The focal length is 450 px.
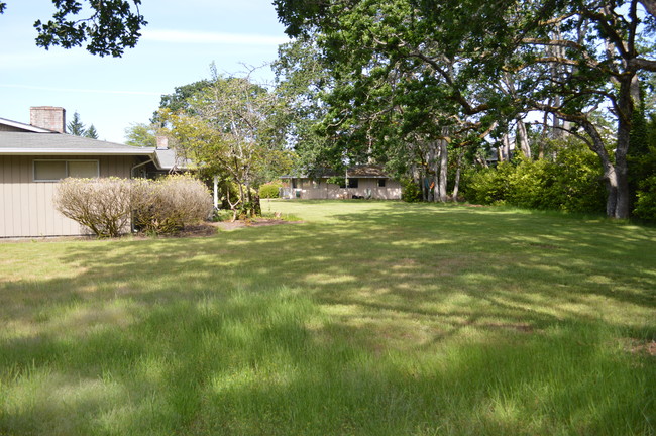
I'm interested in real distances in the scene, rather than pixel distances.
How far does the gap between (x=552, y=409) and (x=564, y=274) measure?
5.65 metres

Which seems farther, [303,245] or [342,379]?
[303,245]

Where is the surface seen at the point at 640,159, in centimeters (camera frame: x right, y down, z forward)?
(1185, -220, 1725)

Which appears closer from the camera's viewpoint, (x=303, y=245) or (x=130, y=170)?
(x=303, y=245)

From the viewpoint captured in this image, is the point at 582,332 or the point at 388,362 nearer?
the point at 388,362

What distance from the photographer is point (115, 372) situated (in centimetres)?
350

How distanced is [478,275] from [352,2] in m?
5.07

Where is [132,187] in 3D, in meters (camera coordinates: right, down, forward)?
(-5.74, -0.90, 13.36)

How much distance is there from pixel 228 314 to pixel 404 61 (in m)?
10.9

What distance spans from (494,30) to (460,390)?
8751 millimetres

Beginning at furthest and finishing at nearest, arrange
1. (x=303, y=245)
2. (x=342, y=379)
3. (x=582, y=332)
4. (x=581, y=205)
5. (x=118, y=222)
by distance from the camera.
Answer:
1. (x=581, y=205)
2. (x=118, y=222)
3. (x=303, y=245)
4. (x=582, y=332)
5. (x=342, y=379)

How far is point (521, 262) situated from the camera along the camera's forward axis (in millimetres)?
9070

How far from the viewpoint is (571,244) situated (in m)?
11.7

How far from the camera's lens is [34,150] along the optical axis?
13.9 metres

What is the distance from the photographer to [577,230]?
594 inches

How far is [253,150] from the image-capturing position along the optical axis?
1886 cm

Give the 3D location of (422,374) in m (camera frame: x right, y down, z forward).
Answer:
(0.71, 1.19, 3.44)

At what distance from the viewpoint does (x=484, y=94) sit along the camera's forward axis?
28328mm

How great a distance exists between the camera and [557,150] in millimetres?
26422

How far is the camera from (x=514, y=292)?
21.3ft

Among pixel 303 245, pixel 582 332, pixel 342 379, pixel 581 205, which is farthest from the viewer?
pixel 581 205

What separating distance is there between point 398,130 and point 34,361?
12.8 metres

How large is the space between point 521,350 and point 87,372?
352 cm
